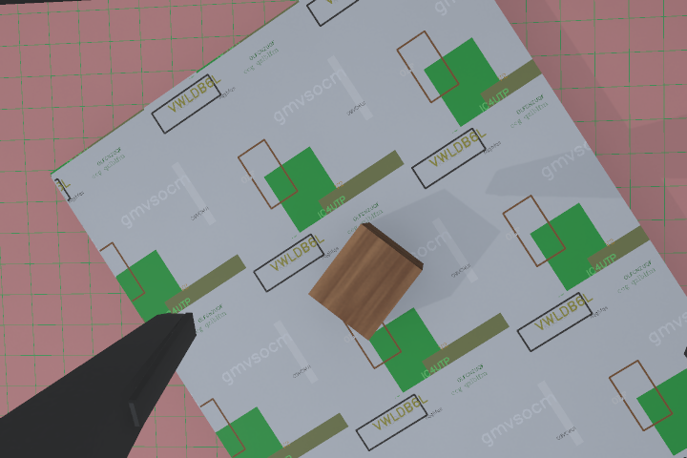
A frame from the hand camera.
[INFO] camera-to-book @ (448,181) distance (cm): 14.1
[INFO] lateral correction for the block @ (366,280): left
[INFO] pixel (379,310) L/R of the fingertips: left
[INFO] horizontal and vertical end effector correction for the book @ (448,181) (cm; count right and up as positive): [0.5, 0.9]
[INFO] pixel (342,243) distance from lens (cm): 14.3
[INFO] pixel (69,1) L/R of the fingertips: left
